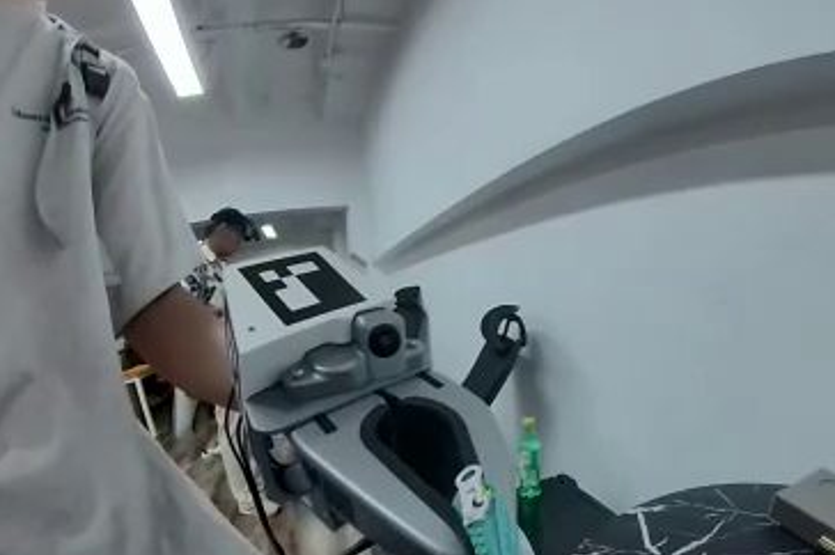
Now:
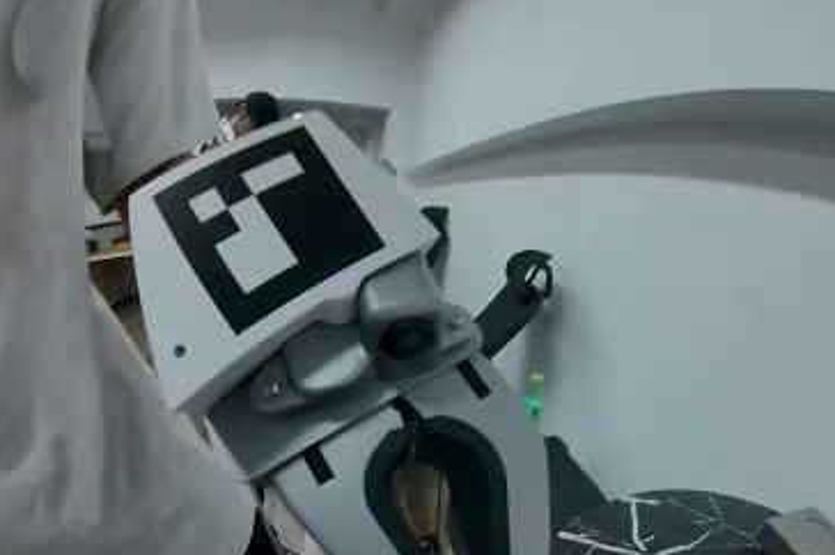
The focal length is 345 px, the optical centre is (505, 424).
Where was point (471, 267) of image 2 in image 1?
[450, 338]
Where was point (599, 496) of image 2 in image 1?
[608, 515]
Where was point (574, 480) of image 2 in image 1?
[583, 507]
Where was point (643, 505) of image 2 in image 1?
[650, 513]
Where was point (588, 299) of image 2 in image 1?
[564, 338]
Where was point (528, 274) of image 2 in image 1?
[501, 328]
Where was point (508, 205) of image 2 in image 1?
[471, 271]
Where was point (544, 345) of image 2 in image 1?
[533, 392]
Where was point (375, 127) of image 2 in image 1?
[337, 225]
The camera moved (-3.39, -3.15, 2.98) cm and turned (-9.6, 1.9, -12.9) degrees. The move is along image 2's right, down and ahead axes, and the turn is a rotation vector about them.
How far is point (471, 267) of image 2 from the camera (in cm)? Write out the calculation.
Same point in image 1: (450, 338)
Lens distortion: small
With the camera's turn undone = (450, 338) rotated by (9.6, -1.9, 12.9) degrees = (463, 261)
Disparity in x = 463 - 471 = -8 px, too small to triangulate
Depth ≈ 197.9 cm
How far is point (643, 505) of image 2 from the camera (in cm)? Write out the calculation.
Same point in image 1: (650, 513)
Lens distortion: too large to triangulate
Depth ≈ 54.3 cm
